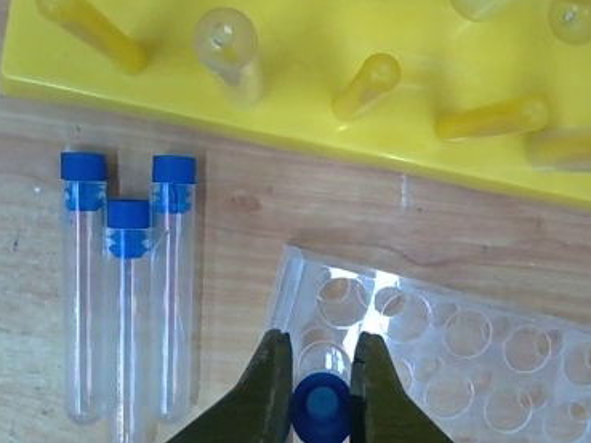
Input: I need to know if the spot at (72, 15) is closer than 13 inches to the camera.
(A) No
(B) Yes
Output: (B)
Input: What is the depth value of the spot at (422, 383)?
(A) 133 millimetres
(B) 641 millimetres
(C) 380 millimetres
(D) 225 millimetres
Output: (D)
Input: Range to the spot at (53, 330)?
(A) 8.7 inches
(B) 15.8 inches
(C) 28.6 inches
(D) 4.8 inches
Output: (A)
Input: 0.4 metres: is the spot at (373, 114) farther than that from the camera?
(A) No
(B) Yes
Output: (A)
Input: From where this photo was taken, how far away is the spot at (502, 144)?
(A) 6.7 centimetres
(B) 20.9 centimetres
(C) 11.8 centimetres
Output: (B)
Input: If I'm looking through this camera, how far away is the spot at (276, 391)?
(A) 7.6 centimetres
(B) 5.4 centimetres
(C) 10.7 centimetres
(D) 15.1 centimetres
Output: (C)
